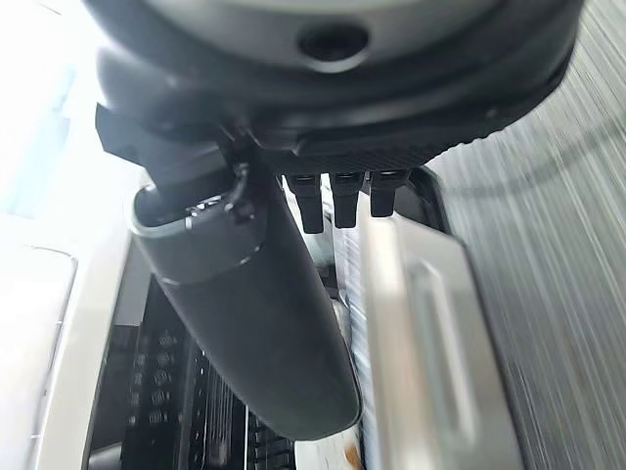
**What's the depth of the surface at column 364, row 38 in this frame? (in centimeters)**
4.2 centimeters.

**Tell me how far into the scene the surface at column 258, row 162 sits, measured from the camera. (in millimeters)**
I'd estimate 61 millimeters.

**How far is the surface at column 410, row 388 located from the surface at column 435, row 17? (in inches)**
My estimate is 10.6 inches.

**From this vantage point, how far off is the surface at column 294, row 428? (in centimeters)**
Estimated at 8.4 centimeters.

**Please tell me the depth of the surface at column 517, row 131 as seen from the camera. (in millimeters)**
706 millimeters, roughly.

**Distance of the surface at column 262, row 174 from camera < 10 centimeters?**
yes

